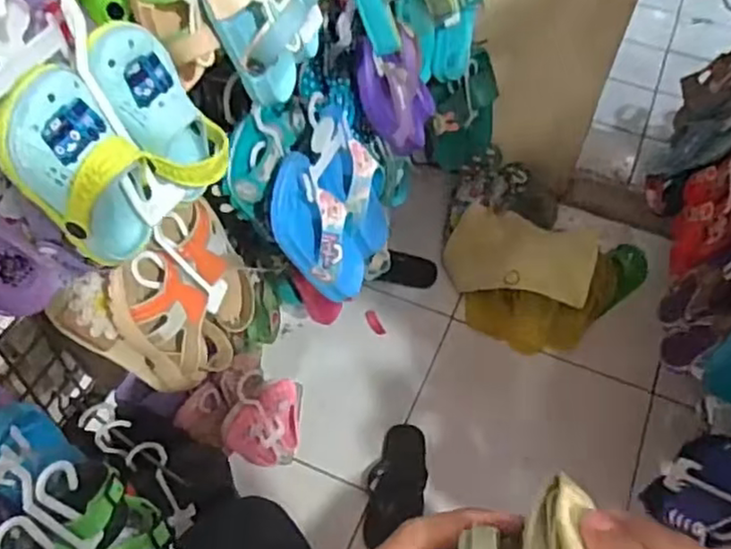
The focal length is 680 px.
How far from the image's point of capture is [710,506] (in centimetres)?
71.8

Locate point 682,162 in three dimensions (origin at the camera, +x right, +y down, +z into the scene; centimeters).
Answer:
(50.6, -17.2, 112.3)

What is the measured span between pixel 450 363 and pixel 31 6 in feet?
3.173

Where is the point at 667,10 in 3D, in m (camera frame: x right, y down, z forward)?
(0.851, -0.734, 2.024)

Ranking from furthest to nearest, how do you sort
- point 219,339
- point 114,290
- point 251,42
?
point 219,339 → point 114,290 → point 251,42

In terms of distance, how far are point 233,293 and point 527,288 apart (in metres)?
0.708

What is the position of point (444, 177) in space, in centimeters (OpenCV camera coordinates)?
(16.5, -19.7, 147.2)

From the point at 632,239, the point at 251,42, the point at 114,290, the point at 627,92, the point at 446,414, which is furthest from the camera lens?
the point at 627,92

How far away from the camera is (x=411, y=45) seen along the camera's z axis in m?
0.874

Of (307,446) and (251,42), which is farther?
(307,446)

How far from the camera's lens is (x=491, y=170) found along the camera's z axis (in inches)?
56.64

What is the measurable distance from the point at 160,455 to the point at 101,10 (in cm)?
48.5

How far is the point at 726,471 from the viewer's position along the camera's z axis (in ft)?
2.404

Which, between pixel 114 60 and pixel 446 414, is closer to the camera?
pixel 114 60

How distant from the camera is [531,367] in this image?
1249 millimetres

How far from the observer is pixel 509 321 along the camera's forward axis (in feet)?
4.229

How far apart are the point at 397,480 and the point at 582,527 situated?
0.897 meters

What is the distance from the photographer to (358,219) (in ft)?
2.620

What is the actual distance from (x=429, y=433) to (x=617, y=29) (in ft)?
2.611

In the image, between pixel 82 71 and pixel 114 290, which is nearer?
pixel 82 71

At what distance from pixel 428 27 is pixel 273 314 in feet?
1.663

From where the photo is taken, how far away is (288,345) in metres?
1.256

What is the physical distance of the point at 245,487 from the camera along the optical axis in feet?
3.292
